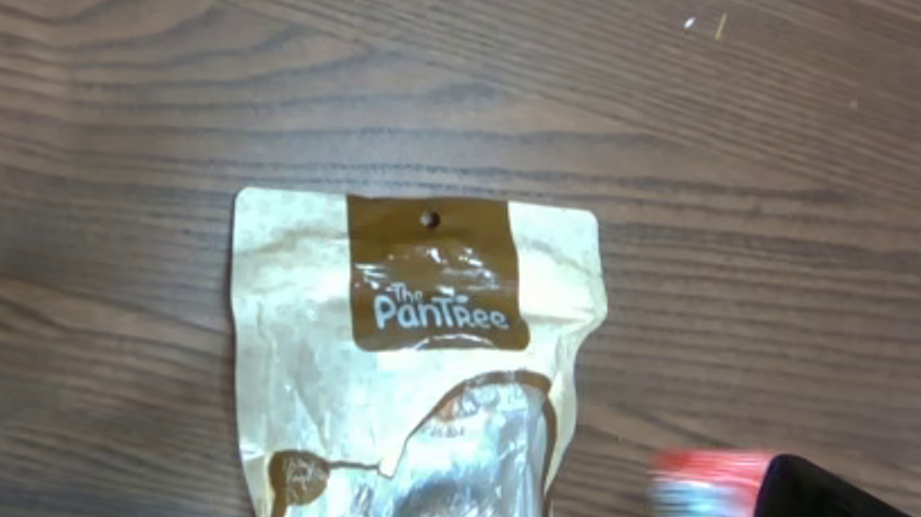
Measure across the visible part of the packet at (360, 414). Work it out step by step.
Actual size ≈ 14.2 cm
Edges: (238, 414), (574, 414)
Apparent size = 574 − 238 = 336 px
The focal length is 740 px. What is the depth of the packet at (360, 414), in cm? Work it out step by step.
Distance from the camera = focal length × actual size / apparent size = 740 × 14.2 / 336 = 31.3 cm
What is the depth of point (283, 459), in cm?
28.0
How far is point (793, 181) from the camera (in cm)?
34.5
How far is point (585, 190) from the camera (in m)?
0.321
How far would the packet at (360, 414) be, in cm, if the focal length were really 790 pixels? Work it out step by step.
Distance from the camera = focal length × actual size / apparent size = 790 × 14.2 / 336 = 33.4 cm
